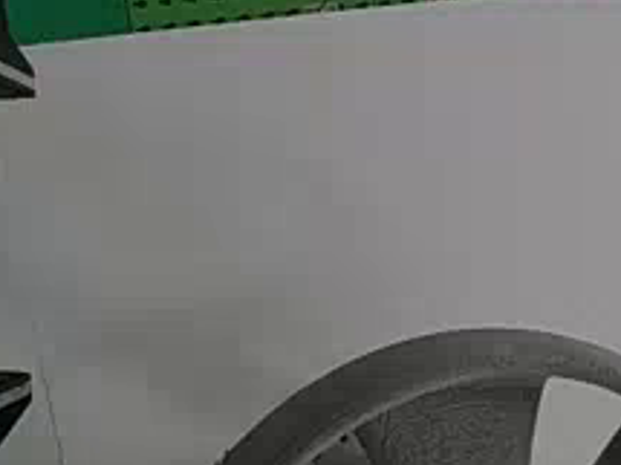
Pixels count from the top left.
In this picture, how far from the camera is pixel <47, 189>?
(A) 40.8 centimeters
(B) 83.5 centimeters

A

What's the distance from my viewpoint to pixel <235, 62>?
(A) 28.2 centimeters
(B) 61.3 centimeters
(C) 41.5 centimeters

C

Guess how far pixel <466, 151> is from the lens.
(A) 23.6 centimeters
(B) 12.4 centimeters
(C) 45.0 centimeters

C

what is distance of pixel <527, 203> to the camera
(A) 237.5 centimeters
(B) 79.8 centimeters
(C) 137.7 centimeters
(D) 46.2 centimeters

D

Estimate the distance from the camera to pixel <564, 186>.
(A) 46.5 centimeters
(B) 91.5 centimeters
(C) 179.8 centimeters

A

